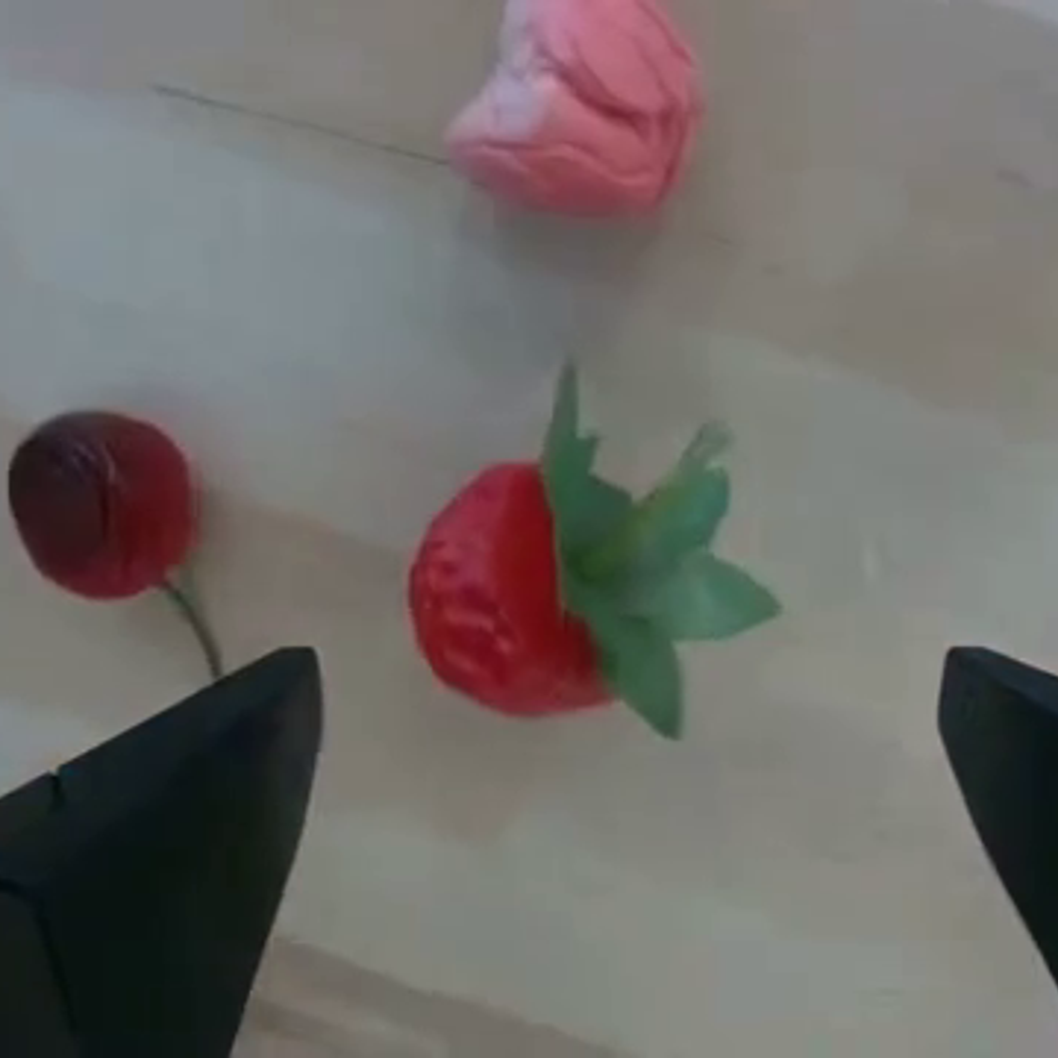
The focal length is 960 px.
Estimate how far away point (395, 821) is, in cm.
14.9
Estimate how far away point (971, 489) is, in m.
0.125
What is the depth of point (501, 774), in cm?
14.5
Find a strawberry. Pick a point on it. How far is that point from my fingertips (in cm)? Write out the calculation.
Where the fingertips would meet: pixel (663, 690), depth ≈ 10.9 cm
Strawberry: pixel (568, 577), depth ≈ 10.7 cm
Ahead = object depth - fingertip depth = 10.7 - 10.9 = -0.2 cm
Right of the fingertips ≈ -1.1 cm
Down from the fingertips ≈ -1.3 cm
Straight-line distance = sqrt(ahead^2 + right^2 + down^2) = sqrt((-0.2)^2 + (-1.1)^2 + (-1.3)^2) = 1.7 cm
